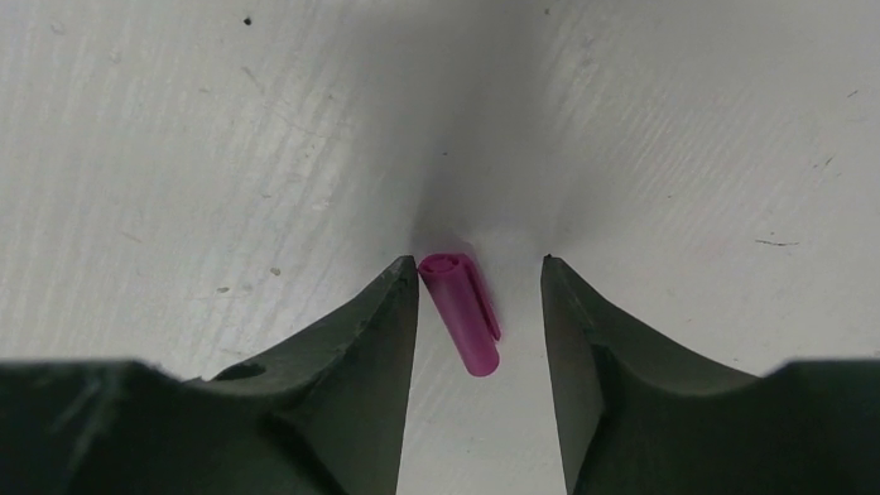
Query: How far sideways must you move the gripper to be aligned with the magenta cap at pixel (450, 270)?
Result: 0.3 in to the left
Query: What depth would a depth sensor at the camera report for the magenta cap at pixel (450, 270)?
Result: 5.9 in
